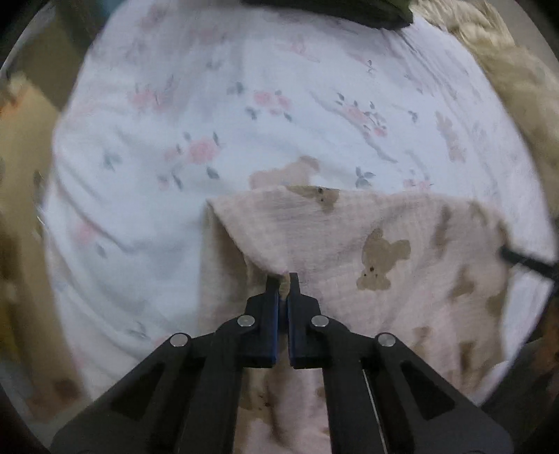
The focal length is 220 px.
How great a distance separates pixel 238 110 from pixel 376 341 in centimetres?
16.1

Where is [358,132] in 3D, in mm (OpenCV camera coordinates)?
(64, -75, 156)

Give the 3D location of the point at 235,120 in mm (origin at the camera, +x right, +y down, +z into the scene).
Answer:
(-32, -74, 138)

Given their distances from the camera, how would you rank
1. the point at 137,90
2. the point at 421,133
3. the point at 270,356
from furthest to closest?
the point at 421,133 → the point at 137,90 → the point at 270,356

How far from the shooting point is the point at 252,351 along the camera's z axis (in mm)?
63

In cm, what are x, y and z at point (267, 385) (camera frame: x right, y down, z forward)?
(-0.7, 9.3, 9.9)

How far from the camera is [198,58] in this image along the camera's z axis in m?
0.143

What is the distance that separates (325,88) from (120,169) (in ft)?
0.583

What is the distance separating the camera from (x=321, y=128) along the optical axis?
5.88 inches

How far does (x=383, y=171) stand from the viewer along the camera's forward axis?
0.508 ft

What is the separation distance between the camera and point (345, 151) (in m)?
0.150

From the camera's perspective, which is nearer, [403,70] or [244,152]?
[244,152]

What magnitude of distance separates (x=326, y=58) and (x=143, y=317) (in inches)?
10.77

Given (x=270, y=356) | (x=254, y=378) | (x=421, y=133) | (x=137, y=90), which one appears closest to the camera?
(x=270, y=356)

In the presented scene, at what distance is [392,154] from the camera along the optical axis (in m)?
0.162

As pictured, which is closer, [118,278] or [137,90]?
[118,278]

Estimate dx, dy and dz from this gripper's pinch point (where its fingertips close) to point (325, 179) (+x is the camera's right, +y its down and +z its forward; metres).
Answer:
(0.032, -0.066, 0.013)

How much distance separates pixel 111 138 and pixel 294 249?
15.9 cm

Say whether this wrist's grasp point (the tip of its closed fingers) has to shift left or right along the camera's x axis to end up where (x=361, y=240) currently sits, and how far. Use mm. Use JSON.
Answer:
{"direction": "right", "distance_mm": 51}

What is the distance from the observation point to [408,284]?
130mm

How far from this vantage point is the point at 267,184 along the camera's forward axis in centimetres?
13.4

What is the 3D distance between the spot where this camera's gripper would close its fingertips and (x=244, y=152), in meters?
0.086

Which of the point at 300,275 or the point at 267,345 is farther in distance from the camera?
the point at 300,275

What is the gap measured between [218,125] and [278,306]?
12.2 cm

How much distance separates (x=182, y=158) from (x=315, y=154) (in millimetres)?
91

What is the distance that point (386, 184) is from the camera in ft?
0.500

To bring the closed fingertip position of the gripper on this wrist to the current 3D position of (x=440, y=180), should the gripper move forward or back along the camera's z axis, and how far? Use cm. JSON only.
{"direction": "forward", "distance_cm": 3.8}
